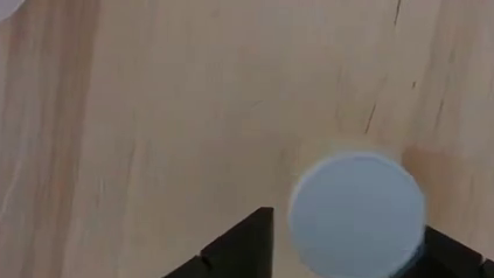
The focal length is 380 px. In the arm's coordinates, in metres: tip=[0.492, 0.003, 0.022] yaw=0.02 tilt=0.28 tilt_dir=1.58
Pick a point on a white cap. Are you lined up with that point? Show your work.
White cap: pixel (355, 219)
Where the gripper would land: (335, 230)
Offset right in the picture ≈ 0.001 m
Offset up in the picture ≈ 0.011 m
Picture right, in the arm's axes = (cos(yaw), sin(yaw)) = (cos(0.02), sin(0.02)) = (1.000, 0.020)
Picture up, in the arm's axes = (-sin(yaw), cos(yaw)) = (-0.020, 1.000)
Move = offset right · picture right + offset up · picture up = 0.001 · (1.000, 0.020) + 0.011 · (-0.020, 1.000) = (0.001, 0.011) m
New position = tip + move = (0.492, 0.003) + (0.001, 0.011) = (0.493, 0.014) m
Distance to move = √(0.001² + 0.011²) = 0.011 m
Lined up (within 0.02 m)? 0.011 < 0.02, so yes
